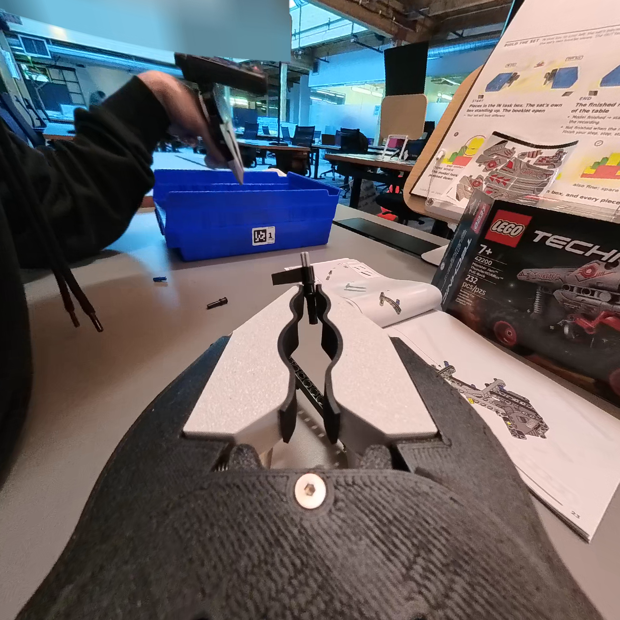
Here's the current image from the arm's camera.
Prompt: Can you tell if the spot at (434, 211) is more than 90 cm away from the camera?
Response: nope

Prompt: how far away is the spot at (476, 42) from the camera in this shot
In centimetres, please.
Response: 493.0 cm

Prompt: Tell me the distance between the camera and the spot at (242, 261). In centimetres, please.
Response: 42.2 cm

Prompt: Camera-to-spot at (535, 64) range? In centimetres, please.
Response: 35.2 cm

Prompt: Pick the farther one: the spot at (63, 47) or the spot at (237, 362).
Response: the spot at (63, 47)

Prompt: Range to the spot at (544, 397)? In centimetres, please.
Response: 23.0 cm

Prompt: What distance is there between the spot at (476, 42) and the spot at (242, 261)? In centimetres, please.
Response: 747.7 cm

